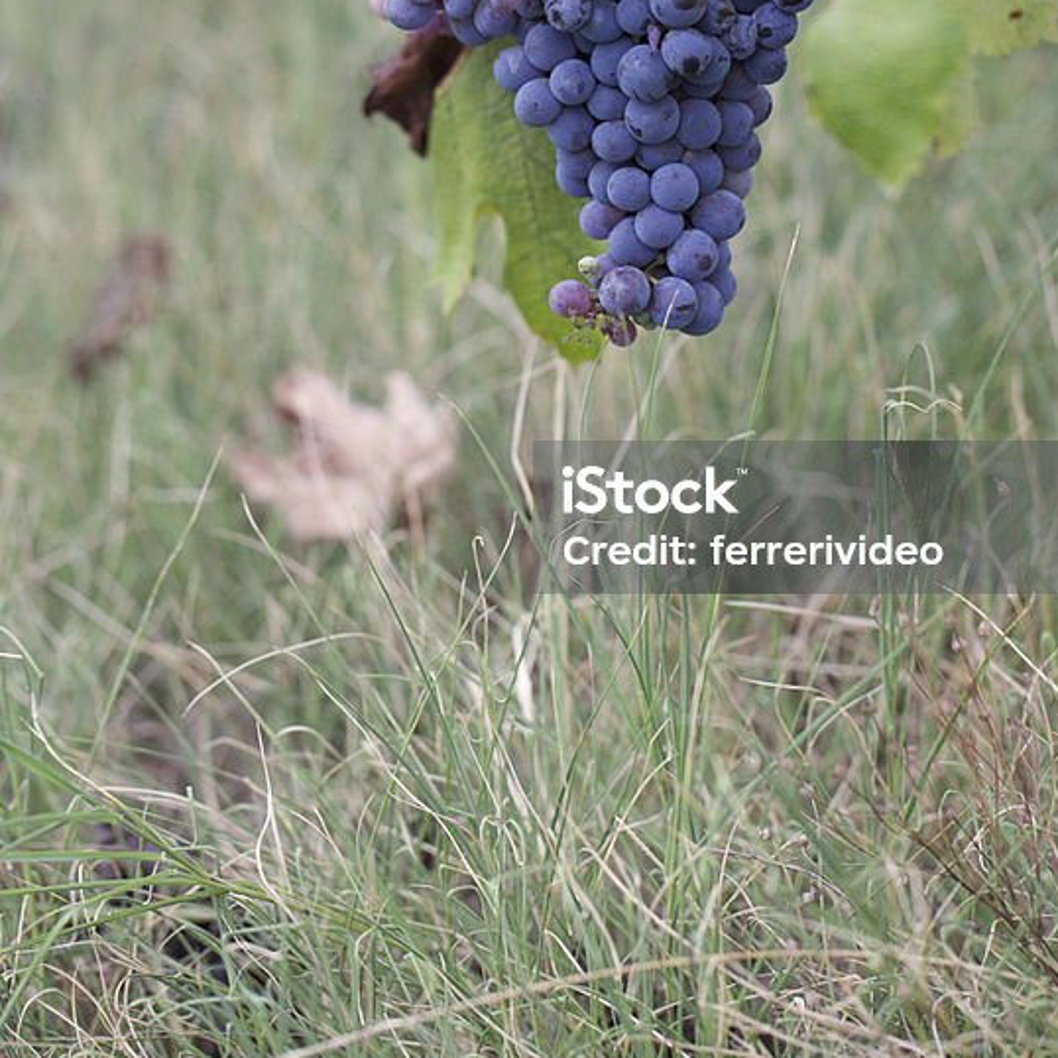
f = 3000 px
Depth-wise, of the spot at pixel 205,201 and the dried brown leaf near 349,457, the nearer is the dried brown leaf near 349,457.
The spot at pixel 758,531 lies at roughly 3.9ft from the camera.
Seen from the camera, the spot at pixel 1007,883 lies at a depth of 3.2ft.
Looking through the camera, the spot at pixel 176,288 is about 5.0ft away.
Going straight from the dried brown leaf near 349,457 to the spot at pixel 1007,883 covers 1.4ft.
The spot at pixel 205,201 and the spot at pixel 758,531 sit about 1.8ft from each other.
